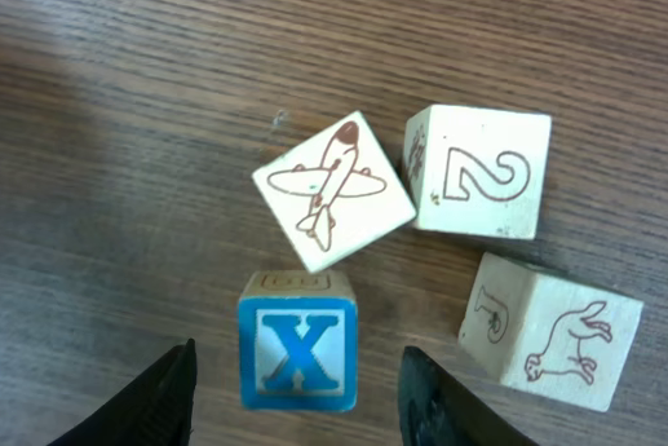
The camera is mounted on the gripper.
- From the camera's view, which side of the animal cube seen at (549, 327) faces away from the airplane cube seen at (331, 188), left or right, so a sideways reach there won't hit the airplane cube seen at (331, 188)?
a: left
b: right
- b
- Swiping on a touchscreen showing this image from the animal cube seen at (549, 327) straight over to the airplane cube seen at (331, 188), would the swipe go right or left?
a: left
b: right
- a
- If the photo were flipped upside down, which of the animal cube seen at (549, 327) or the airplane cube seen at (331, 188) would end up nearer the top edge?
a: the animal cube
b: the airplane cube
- a
